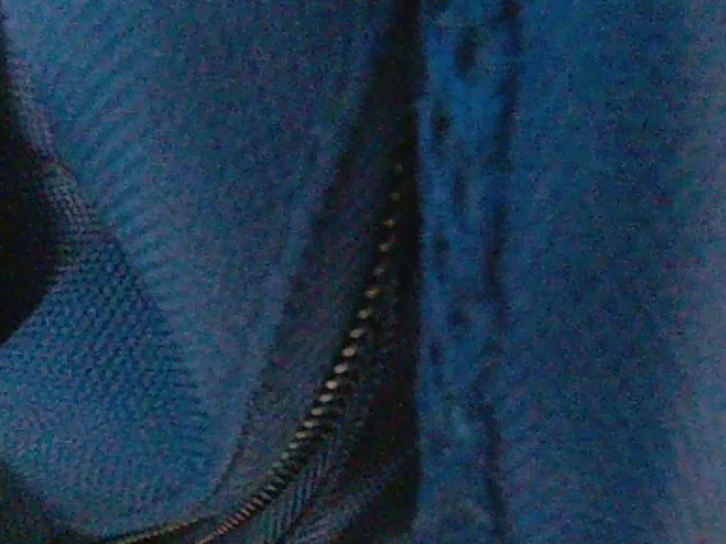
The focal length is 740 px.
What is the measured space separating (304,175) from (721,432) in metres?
0.032

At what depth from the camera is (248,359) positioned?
0.059 meters

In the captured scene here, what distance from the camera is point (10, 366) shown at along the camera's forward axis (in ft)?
0.227

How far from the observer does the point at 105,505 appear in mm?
68

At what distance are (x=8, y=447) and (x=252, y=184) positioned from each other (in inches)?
1.44

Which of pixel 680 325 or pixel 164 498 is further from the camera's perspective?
pixel 164 498

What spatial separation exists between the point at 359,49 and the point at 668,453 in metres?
0.032

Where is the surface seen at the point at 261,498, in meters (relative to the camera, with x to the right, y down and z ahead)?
(-0.010, 0.022, 0.071)

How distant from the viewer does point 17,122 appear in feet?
0.231

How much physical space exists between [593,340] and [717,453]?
0.012 m

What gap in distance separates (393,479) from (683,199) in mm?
51

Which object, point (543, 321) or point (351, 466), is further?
point (351, 466)

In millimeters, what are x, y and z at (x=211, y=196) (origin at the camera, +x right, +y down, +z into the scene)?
(-11, -5, 53)

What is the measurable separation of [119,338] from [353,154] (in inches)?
1.15

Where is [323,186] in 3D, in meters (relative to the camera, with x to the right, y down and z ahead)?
(-0.003, -0.006, 0.052)

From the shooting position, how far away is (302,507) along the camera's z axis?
75 millimetres

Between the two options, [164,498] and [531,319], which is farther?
[164,498]

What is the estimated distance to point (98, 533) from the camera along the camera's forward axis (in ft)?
0.241

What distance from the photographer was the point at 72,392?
0.218 feet

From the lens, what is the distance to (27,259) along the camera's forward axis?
0.075 m

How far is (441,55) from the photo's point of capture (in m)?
0.044
